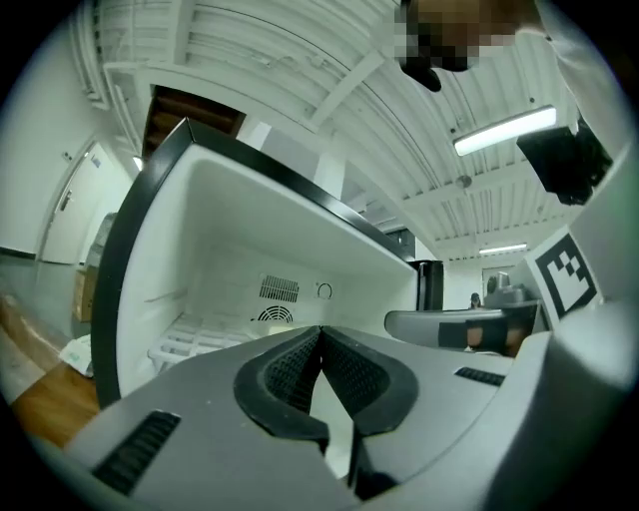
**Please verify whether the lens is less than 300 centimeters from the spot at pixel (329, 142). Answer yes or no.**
yes

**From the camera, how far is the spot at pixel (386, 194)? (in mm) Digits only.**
2106

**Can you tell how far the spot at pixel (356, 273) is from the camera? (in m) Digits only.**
0.370

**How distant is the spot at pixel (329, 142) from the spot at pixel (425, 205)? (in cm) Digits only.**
183.6

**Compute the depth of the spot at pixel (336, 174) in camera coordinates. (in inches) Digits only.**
58.1

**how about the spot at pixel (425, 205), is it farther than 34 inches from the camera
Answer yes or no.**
yes

